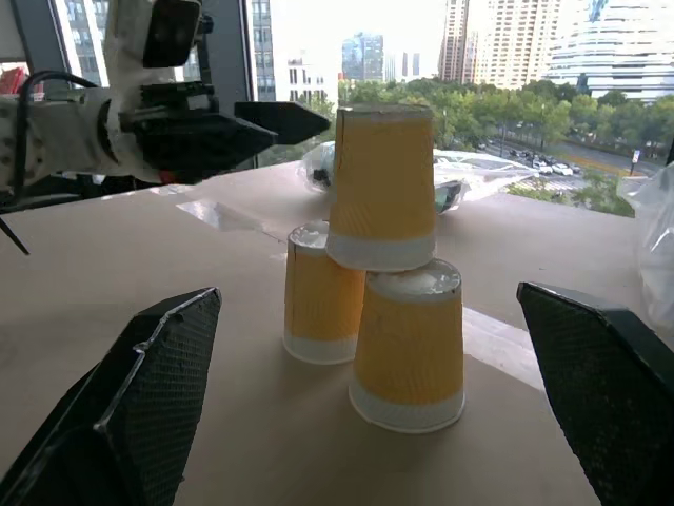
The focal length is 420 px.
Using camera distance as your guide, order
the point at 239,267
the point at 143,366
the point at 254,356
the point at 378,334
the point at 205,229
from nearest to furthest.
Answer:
the point at 143,366 → the point at 378,334 → the point at 254,356 → the point at 239,267 → the point at 205,229

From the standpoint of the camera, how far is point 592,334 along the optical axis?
2.89 inches

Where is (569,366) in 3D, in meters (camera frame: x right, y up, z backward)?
(0.046, -0.022, -0.080)

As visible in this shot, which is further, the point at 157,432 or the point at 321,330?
the point at 321,330

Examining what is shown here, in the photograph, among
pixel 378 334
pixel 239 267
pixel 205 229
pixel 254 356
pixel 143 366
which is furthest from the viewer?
pixel 205 229

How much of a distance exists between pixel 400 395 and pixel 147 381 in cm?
18.9

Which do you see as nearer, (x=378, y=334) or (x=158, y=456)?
(x=158, y=456)

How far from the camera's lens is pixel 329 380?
0.271 m

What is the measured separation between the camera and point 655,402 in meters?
0.060

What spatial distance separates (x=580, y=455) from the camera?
0.076 m

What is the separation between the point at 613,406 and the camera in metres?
0.068

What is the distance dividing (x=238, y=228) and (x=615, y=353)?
0.506m

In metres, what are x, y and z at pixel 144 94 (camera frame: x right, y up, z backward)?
(-0.115, 0.097, -0.254)

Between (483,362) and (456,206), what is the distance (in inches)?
13.35

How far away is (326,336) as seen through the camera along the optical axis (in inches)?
11.28

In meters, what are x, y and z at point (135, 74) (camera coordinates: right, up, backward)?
(-0.119, 0.108, -0.250)

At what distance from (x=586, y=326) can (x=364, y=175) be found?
15.3 centimetres

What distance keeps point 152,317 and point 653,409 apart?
8.2 centimetres

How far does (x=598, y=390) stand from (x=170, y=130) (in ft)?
0.791

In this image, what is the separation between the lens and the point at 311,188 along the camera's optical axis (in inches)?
27.01

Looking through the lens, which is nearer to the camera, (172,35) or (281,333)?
(172,35)

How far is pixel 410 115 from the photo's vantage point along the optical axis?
20.7 centimetres

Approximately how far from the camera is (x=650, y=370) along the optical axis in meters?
0.061
